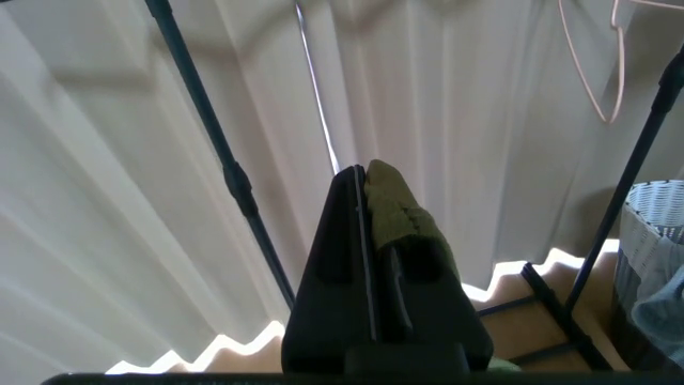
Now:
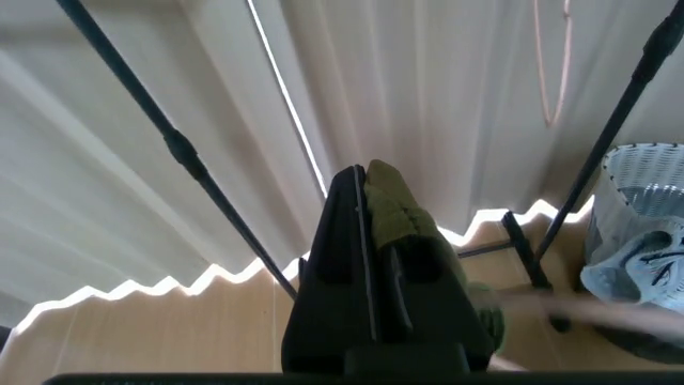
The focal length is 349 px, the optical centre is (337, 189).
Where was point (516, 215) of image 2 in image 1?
[535, 266]
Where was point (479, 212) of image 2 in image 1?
[498, 265]
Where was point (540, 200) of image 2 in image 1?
[554, 249]
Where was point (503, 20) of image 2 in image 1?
[523, 71]
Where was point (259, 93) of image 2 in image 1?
[300, 139]
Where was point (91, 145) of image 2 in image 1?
[122, 196]
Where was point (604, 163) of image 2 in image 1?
[625, 201]
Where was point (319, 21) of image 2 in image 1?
[361, 72]
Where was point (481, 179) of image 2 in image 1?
[501, 228]
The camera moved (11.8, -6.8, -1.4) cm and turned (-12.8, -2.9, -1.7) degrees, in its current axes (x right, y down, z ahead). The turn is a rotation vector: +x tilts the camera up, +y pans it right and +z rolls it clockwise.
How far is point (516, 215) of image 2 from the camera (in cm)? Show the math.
Same point in image 1: (535, 266)
Lens distortion: small
With the camera's turn undone = (535, 266) rotated by (12.8, 2.9, 1.7) degrees = (552, 194)
Disparity in x = 552 - 516 = 36 px
Pixels from centre = 552 - 337 = 215 px
Depth = (focal length × move right - pixels from centre × move ahead) / disparity = (349 × 11.8 - 215 × (-1.4)) / 36 = (4118.2 - (-301)) / 36 = 4419.2 / 36 = 122.8 cm
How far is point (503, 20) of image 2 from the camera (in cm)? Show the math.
Same point in image 1: (523, 71)
Lens distortion: small
With the camera's turn undone = (523, 71) rotated by (12.8, 2.9, 1.7) degrees = (574, -23)
Disparity in x = 574 - 503 = 71 px
Pixels from centre = 574 - 337 = 237 px
Depth = (focal length × move right - pixels from centre × move ahead) / disparity = (349 × 11.8 - 237 × (-1.4)) / 71 = (4118.2 - (-331.8)) / 71 = 4450 / 71 = 62.7 cm
